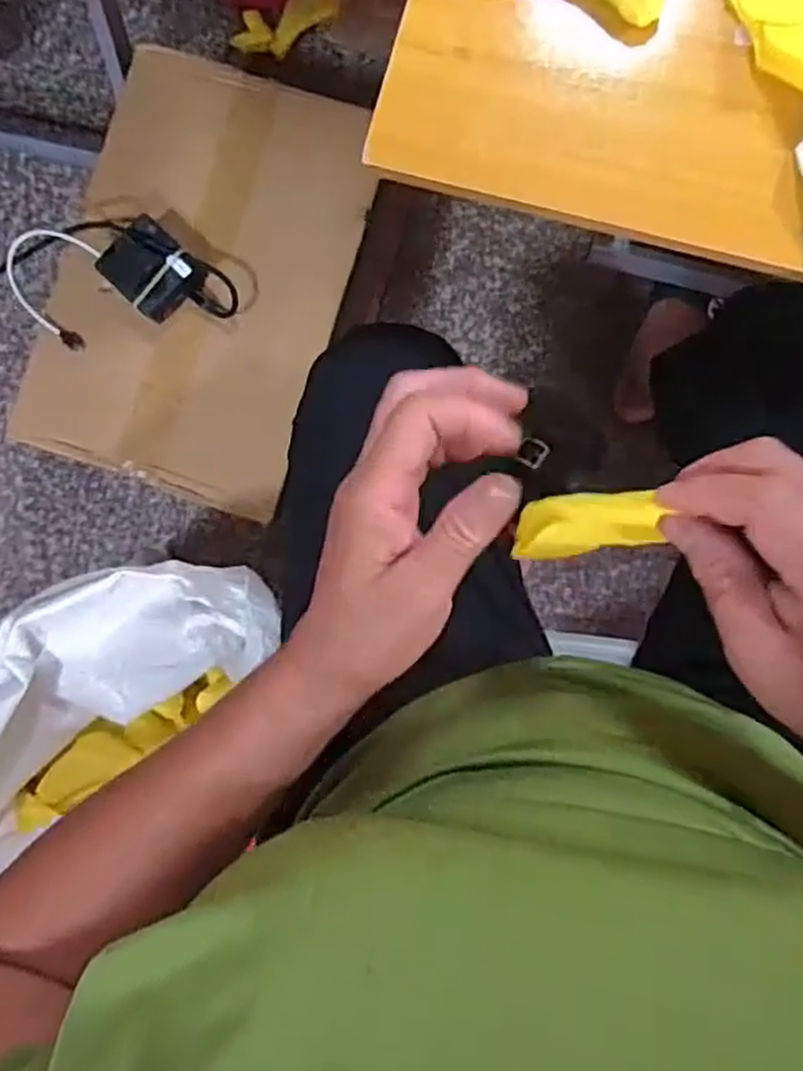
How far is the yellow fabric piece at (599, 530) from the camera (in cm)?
31.0
